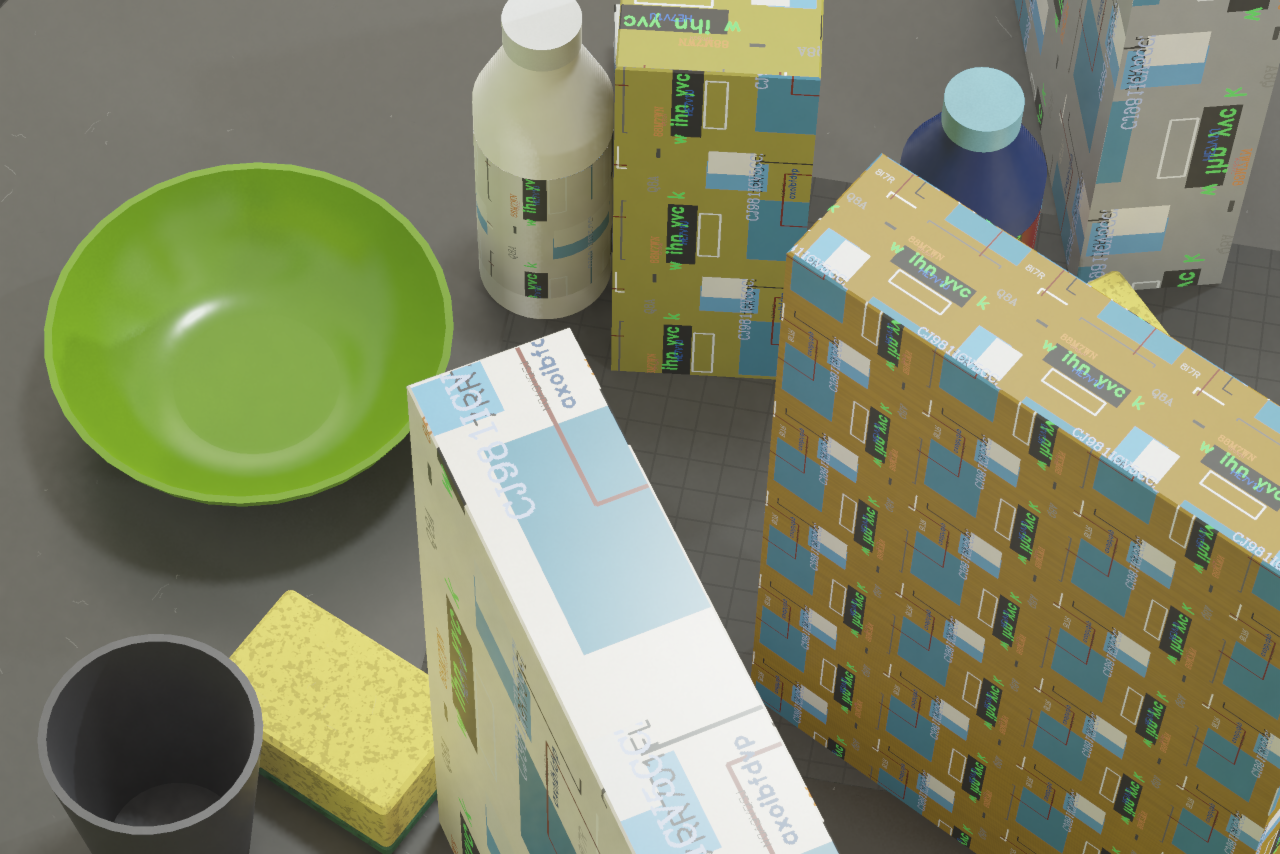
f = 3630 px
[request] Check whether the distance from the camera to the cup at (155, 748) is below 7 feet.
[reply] Yes.
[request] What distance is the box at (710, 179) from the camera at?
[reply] 4.4 feet.
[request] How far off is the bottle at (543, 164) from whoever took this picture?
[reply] 4.5 feet.
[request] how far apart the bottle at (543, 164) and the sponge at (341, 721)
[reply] 0.7 feet.
